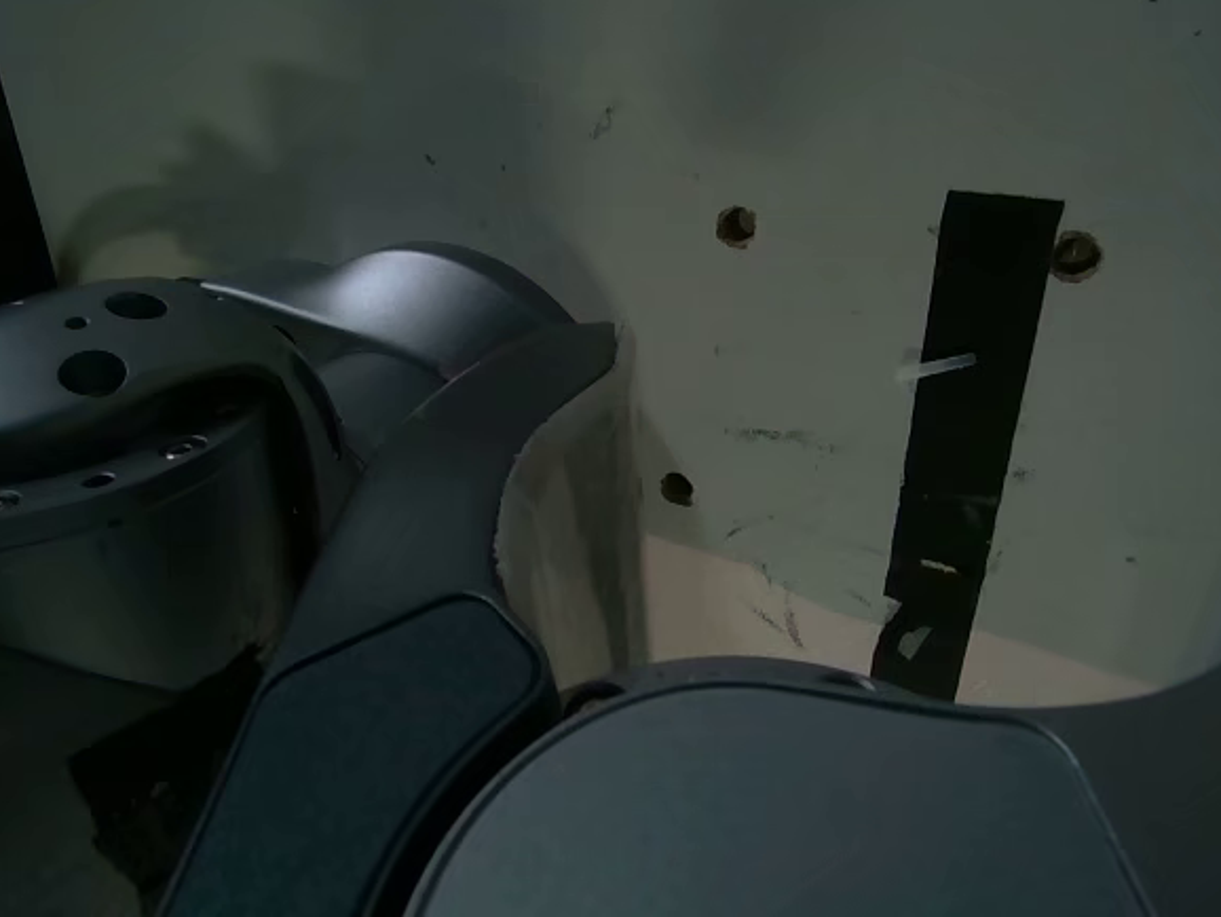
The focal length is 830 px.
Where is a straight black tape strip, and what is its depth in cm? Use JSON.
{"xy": [996, 239], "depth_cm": 15.8}
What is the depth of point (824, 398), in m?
0.185
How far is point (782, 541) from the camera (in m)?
0.203
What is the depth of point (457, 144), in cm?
19.9
